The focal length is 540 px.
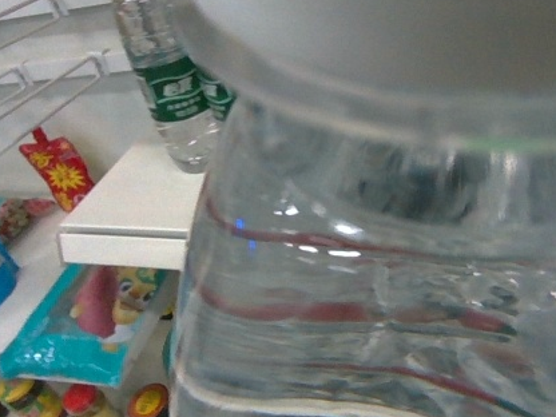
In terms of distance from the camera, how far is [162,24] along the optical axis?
0.445m

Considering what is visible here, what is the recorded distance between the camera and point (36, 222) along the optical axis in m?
1.003

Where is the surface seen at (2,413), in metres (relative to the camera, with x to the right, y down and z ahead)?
(-0.518, 0.386, 1.077)

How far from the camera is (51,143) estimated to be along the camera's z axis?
2.963ft

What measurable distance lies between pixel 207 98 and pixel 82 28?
0.414m

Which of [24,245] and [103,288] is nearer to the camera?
[103,288]

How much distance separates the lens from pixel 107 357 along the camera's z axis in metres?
0.667

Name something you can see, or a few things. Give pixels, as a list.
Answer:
- clear ribbed water bottle (424, 285)

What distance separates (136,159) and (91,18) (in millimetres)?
301

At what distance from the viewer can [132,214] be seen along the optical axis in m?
0.510

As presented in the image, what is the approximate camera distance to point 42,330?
0.731m

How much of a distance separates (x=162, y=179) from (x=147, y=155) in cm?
6.1

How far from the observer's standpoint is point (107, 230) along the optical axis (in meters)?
0.508

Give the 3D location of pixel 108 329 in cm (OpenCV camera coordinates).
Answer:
(-21.0, 15.1, 69.7)

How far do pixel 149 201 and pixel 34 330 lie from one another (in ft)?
1.137

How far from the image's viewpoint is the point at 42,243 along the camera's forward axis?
0.950 metres
